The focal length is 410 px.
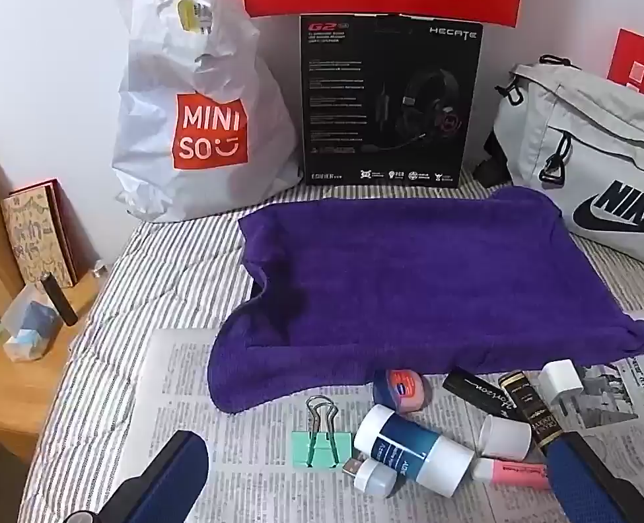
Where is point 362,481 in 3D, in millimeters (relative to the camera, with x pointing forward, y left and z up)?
(230, -23, -140)

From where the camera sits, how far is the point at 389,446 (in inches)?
9.26

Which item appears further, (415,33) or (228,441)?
(415,33)

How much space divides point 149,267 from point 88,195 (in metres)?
0.358

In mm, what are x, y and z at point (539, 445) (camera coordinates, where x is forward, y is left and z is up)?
(233, -151, -127)

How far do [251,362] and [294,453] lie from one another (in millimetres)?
73

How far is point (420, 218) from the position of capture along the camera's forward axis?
1.465ft

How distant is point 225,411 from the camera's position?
29.2 cm

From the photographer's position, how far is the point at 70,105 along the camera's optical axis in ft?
1.863

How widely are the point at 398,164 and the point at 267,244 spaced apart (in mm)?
226

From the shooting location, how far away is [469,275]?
0.393m

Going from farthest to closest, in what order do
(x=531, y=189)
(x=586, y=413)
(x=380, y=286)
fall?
(x=531, y=189) → (x=380, y=286) → (x=586, y=413)

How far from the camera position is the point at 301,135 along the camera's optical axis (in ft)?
1.755

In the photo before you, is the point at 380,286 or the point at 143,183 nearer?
the point at 380,286

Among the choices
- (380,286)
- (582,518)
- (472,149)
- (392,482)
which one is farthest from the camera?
(472,149)

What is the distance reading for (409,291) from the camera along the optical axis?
0.377 m

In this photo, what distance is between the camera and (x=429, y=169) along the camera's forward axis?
525mm

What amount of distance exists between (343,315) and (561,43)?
510mm

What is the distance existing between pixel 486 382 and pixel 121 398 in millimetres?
312

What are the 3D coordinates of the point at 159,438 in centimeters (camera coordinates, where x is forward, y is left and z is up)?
(27.6, 13.1, -13.1)

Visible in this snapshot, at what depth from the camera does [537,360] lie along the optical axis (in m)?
0.294

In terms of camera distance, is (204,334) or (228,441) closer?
(228,441)

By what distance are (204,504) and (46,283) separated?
524 mm
